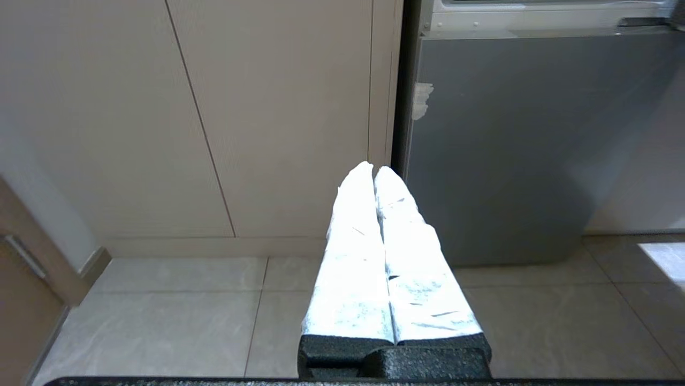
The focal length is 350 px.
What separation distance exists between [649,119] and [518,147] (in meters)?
0.324

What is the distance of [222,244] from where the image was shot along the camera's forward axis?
1.260 meters

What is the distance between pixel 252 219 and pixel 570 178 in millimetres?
982

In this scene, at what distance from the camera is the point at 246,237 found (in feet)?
4.060

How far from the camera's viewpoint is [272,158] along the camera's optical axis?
3.362 feet

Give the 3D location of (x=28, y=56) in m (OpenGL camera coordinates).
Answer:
(-0.741, 0.337, -0.817)

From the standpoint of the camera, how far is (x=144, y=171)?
41.06 inches

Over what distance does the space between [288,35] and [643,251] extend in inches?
57.23

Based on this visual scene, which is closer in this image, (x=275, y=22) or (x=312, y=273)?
(x=275, y=22)

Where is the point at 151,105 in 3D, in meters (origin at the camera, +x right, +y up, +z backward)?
(-0.499, 0.245, -0.907)

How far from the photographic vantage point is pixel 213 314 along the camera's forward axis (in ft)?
3.693

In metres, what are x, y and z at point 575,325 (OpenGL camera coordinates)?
(0.723, -0.392, -1.083)

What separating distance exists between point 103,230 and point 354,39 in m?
1.055

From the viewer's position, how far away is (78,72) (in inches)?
33.22

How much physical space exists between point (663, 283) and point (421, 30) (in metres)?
1.205

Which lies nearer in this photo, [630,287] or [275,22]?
[275,22]

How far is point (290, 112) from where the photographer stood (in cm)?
93.1

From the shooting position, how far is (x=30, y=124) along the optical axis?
931 millimetres

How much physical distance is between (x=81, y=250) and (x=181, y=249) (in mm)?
310

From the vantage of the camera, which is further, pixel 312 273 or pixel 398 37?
pixel 312 273

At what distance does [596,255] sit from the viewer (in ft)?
4.209
